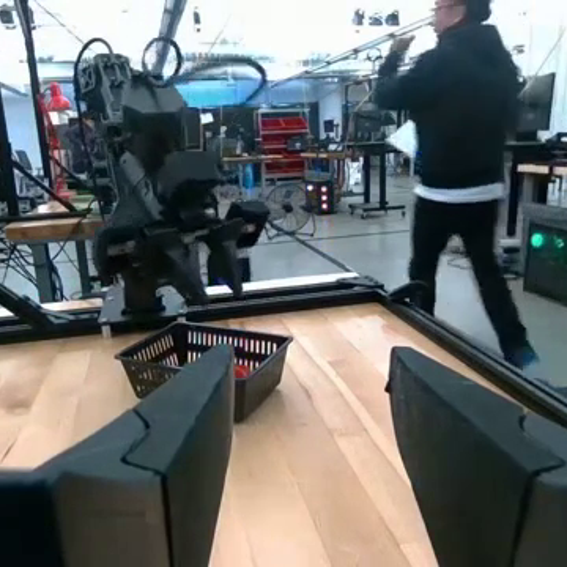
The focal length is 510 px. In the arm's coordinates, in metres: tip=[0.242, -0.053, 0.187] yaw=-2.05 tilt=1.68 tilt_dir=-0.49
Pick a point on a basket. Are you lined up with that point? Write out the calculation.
Basket: at (260, 380)
Going straight down, the gripper lands: below the picture
Error right in the picture: about -0.028 m
Error up in the picture: about 0.368 m
Picture right, in the arm's axes = (cos(yaw), sin(yaw)) = (cos(-2.05), sin(-2.05)) = (-0.461, -0.887)
Picture up, in the arm's axes = (-sin(yaw), cos(yaw)) = (0.887, -0.461)
Move = error right * picture right + error up * picture up = -0.028 * (-0.461, -0.887) + 0.368 * (0.887, -0.461) = (0.339, -0.145) m
Target = tip + move = (0.242, -0.053) + (0.339, -0.145) = (0.581, -0.198) m
Distance to move = sqrt(0.339^2 + (-0.145)^2) = 0.369 m
Lined up (within 0.02 m)? 0.369 >= 0.02, so no
